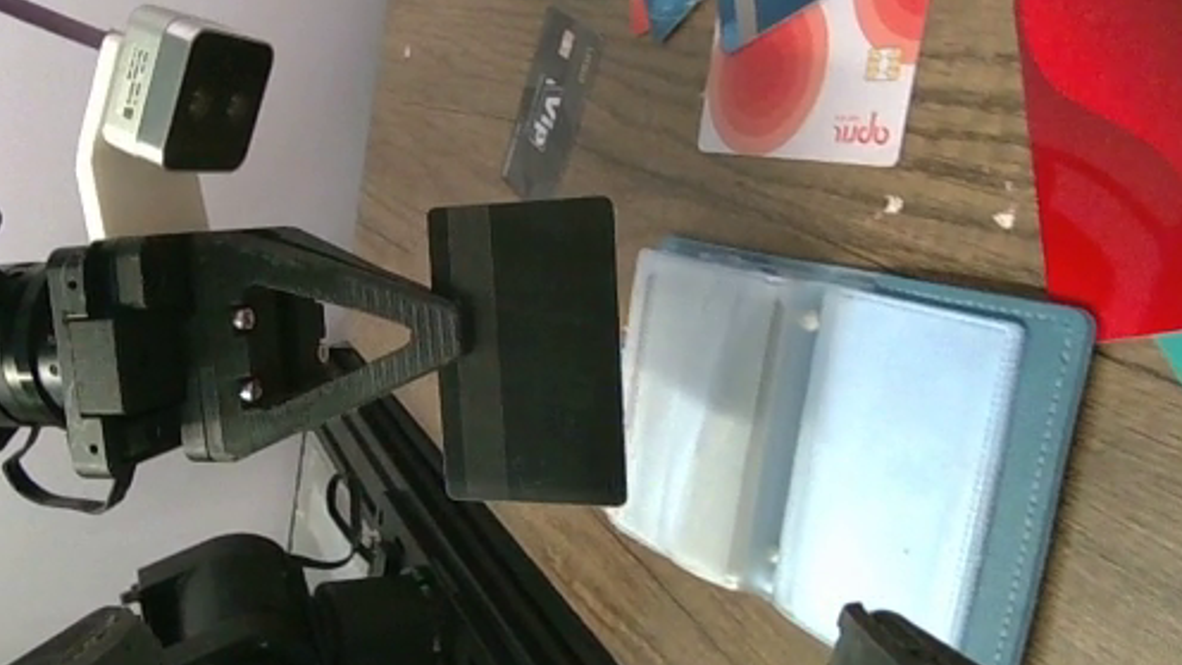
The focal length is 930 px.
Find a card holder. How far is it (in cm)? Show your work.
Pixel: (832, 454)
Endpoints: (802, 626), (870, 275)
Size in pixels = √((870 - 802)² + (626 - 275)²) = 358 px
True size ≈ 10.0 cm
Depth = focal length · true size / size in pixels = 930 · 10.0 / 358 = 26.0 cm
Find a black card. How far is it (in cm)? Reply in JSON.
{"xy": [568, 53], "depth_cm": 40.5}
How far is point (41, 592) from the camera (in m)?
0.743
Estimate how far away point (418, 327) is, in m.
0.262
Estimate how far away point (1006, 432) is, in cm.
21.1
